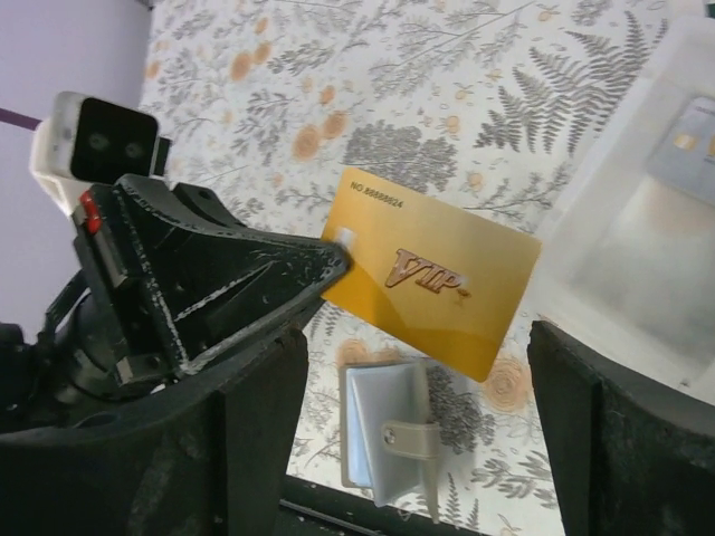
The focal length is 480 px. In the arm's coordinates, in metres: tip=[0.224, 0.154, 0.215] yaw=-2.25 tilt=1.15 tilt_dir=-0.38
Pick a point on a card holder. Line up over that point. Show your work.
Card holder: pixel (387, 430)
Where the gripper would land: (454, 335)
Gap right in the image ≈ -0.121 m
Gap up in the image ≈ -0.054 m
Image right, in the arm's axes = (cos(yaw), sin(yaw)) = (cos(-2.25), sin(-2.25)) = (-0.628, -0.778)
Image up, in the arm's axes = (-sin(yaw), cos(yaw)) = (0.778, -0.628)
Move = gap right × image right + gap up × image up = -0.121 × (-0.628, -0.778) + (-0.054) × (0.778, -0.628) = (0.034, 0.128) m
Goal = tip + move = (0.224, 0.154) + (0.034, 0.128) = (0.258, 0.282) m
Distance to move = √(0.034² + 0.128²) = 0.132 m
Lined up before moving (within 0.02 m)? 0.132 ≥ 0.02, so no
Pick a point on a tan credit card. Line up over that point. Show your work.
Tan credit card: pixel (434, 285)
Where the gripper would land: (454, 335)
Gap right in the image ≈ -0.007 m
Gap up in the image ≈ 0.018 m
Image right, in the arm's axes = (cos(yaw), sin(yaw)) = (cos(-2.25), sin(-2.25)) = (-0.628, -0.778)
Image up, in the arm's axes = (-sin(yaw), cos(yaw)) = (0.778, -0.628)
Move = gap right × image right + gap up × image up = -0.007 × (-0.628, -0.778) + 0.018 × (0.778, -0.628) = (0.018, -0.006) m
Goal = tip + move = (0.224, 0.154) + (0.018, -0.006) = (0.242, 0.148) m
Distance to move = √(0.018² + (-0.006)²) = 0.019 m
Lined up before moving (within 0.02 m)? 0.019 < 0.02, so yes
